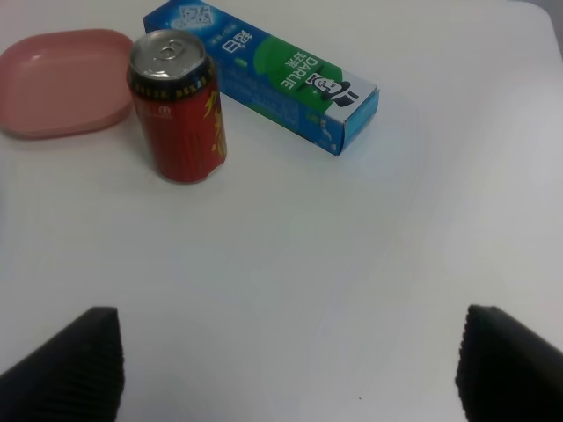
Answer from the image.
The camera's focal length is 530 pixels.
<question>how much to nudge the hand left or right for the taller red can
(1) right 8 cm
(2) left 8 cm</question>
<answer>(2) left 8 cm</answer>
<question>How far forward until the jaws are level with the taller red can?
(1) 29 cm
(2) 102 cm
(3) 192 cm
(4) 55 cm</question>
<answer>(1) 29 cm</answer>
